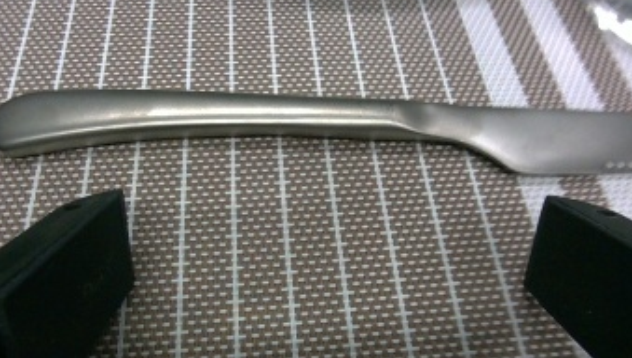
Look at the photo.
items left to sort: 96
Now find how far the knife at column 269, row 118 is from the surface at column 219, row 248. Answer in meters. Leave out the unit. 0.037
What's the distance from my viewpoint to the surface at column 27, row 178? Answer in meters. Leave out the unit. 0.100
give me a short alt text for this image metal knife on a striped woven mat
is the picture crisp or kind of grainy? a bit grainy and soft
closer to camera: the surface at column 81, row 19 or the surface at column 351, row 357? surface at column 351, row 357
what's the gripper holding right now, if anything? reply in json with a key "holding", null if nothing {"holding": null}
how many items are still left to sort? 96 items
